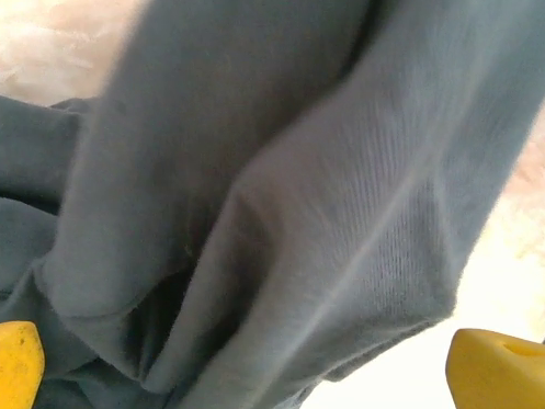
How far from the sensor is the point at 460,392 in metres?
0.095

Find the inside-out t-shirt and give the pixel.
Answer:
(315, 199)

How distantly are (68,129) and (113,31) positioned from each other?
0.502 feet

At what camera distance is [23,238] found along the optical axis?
0.590 feet

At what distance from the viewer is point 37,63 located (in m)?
0.281

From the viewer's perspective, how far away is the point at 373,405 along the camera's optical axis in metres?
0.264

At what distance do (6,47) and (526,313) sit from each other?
1.398ft

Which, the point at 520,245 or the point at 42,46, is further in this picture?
the point at 520,245

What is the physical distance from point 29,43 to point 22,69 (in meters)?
0.025

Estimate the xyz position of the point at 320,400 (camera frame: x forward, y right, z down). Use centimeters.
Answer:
(25.2, 2.7, 11.2)

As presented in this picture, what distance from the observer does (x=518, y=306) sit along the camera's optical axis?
1.126 feet

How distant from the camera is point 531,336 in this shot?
0.335 m

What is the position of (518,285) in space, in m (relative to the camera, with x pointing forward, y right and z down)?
(0.354, 0.193, 0.064)

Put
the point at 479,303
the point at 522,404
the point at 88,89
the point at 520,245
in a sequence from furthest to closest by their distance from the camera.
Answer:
the point at 520,245 > the point at 479,303 > the point at 88,89 > the point at 522,404

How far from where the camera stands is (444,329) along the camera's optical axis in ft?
1.009

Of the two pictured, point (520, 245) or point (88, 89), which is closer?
point (88, 89)

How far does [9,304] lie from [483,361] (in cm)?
16.4

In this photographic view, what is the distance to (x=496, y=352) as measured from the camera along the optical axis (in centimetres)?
8.2
